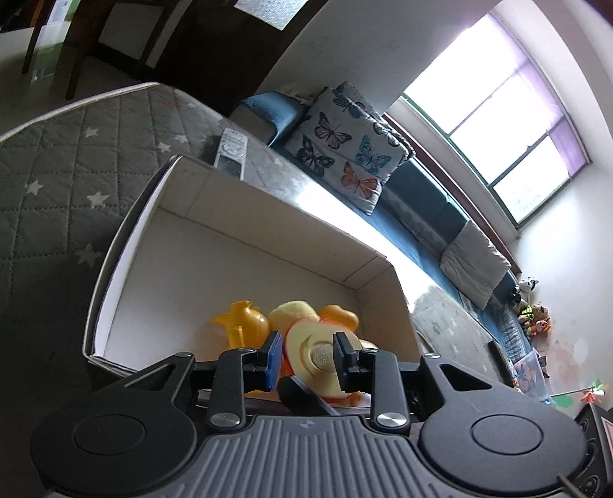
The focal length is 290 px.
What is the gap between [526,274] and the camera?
87.38 inches

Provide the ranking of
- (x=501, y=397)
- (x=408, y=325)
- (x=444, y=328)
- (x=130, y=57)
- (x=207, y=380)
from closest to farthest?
(x=501, y=397) < (x=207, y=380) < (x=408, y=325) < (x=444, y=328) < (x=130, y=57)

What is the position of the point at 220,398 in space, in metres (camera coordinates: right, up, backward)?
(-0.025, -0.036, -0.071)

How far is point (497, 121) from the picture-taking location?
79.21 inches

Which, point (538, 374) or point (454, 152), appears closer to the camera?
point (538, 374)

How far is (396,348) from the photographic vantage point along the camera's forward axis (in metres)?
0.296

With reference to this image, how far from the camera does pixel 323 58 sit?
4.789 feet

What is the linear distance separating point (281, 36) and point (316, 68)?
389 millimetres

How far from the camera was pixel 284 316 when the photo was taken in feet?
0.724

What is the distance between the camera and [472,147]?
2.235 m

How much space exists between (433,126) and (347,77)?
99.5 cm

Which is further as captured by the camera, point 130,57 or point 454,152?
point 454,152

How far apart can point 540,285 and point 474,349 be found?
2270 millimetres

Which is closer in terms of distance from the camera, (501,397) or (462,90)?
(501,397)

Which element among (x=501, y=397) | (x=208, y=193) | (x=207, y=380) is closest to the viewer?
(x=501, y=397)

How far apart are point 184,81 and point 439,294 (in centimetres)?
226.5

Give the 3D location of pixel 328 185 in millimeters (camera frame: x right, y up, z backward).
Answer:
(103, 441, -1451)

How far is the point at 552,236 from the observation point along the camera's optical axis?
2092mm

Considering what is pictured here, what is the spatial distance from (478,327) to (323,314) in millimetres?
637

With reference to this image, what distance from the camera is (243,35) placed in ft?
4.924

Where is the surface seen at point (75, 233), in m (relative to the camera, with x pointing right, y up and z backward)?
(-0.205, 0.032, -0.186)

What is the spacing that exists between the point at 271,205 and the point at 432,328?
15.52 inches

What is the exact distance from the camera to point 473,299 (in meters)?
1.913
